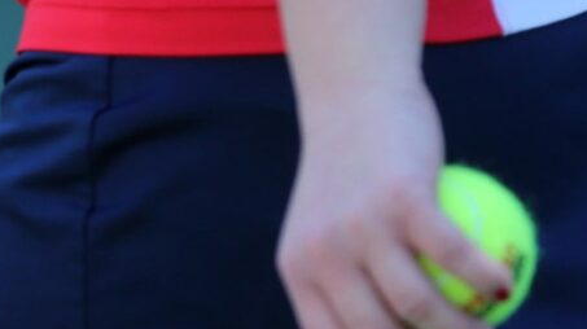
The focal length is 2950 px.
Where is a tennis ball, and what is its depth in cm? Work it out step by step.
Location: (489, 236)
Edges: (473, 169), (502, 320)
Size in pixels = sqrt((502 - 473)**2 + (320 - 169)**2) = 154 px
Physical size ~ 6.6 cm
Depth = focal length * physical size / size in pixels = 2950 * 6.6 / 154 = 126.4 cm
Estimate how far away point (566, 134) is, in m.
1.41
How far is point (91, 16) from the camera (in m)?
1.41
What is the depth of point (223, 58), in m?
1.38
